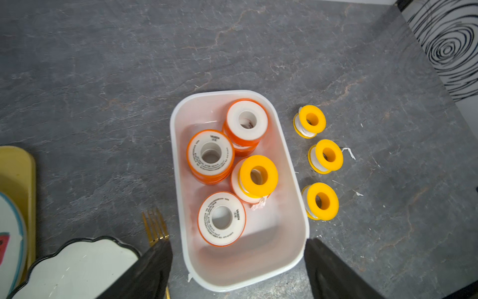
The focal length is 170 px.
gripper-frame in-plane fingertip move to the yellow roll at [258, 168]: Right 3.2 centimetres / down 5.1 centimetres.
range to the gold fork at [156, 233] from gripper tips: 20.2 centimetres.
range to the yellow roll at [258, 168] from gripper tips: 16.7 centimetres.
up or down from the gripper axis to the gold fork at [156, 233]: Down.
